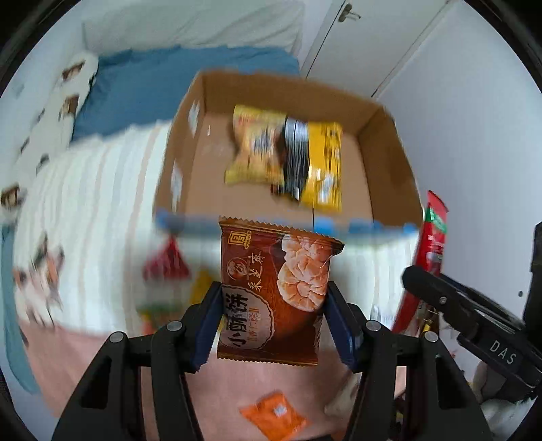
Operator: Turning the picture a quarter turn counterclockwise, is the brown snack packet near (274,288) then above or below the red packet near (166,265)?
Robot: Above.
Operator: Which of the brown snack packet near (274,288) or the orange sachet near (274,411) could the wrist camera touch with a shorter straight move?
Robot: The brown snack packet.
